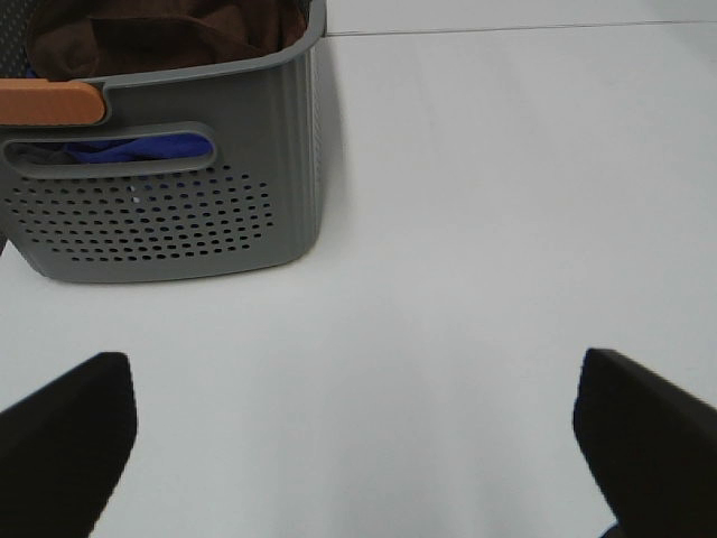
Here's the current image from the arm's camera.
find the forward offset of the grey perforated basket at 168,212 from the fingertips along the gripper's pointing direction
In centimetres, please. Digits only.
25.7
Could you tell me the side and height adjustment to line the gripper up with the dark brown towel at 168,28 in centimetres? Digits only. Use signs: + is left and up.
[14.2, 7.6]
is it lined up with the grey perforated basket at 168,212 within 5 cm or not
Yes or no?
no
